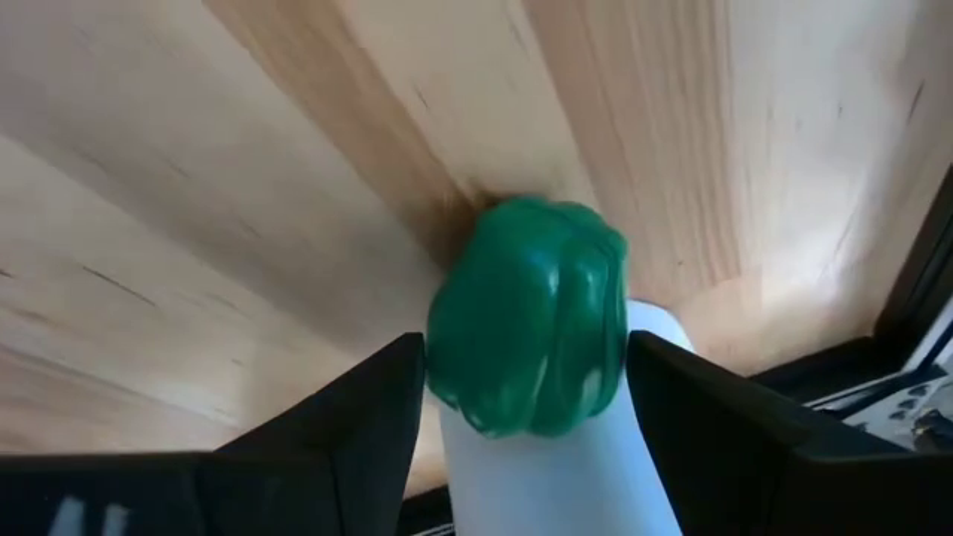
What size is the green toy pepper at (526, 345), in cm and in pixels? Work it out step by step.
Real size ≈ 5.2 cm
Edge pixels: (526, 198), (526, 431)
Size in the image = 431 − 198 = 233 px
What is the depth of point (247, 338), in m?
0.138
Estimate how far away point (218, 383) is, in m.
0.151
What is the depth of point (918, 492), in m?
0.043
